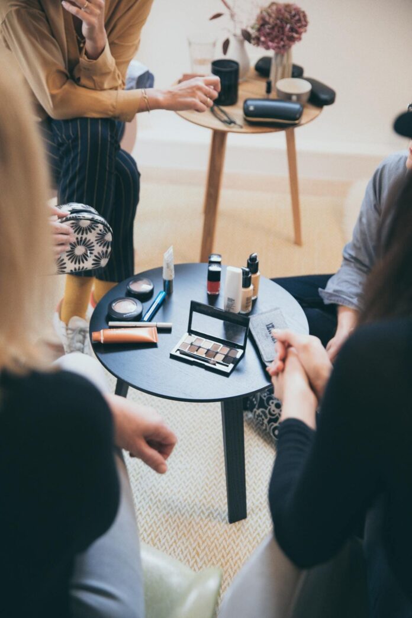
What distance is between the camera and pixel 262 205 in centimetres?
250

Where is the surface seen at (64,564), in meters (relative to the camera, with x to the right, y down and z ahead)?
(-0.14, 0.26, 0.56)

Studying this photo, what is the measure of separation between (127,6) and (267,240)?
3.36 feet

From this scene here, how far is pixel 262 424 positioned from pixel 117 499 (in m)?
0.94

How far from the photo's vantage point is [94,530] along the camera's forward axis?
1.88 feet

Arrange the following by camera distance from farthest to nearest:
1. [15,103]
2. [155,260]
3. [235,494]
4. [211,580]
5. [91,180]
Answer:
[155,260] → [91,180] → [235,494] → [211,580] → [15,103]

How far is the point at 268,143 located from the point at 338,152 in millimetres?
341

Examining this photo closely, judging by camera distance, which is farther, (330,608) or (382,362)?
(330,608)

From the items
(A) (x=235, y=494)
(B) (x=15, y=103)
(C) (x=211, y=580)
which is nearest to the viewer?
(B) (x=15, y=103)

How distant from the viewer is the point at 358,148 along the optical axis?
106 inches

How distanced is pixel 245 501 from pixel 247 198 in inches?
63.1

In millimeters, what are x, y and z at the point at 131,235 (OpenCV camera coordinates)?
(-238, -234, 1752)

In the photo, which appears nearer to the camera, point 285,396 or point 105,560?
point 105,560

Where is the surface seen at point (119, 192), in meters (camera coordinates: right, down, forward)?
(-0.27, -0.36, 1.68)

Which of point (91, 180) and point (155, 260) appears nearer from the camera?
point (91, 180)

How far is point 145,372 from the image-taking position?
1.12m

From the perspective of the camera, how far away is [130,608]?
0.65 meters

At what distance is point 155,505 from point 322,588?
2.40 feet

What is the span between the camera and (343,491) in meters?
0.59

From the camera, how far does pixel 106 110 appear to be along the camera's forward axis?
155cm

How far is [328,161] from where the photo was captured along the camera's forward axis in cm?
265

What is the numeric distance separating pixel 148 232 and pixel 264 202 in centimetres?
58

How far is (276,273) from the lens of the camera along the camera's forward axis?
207 cm
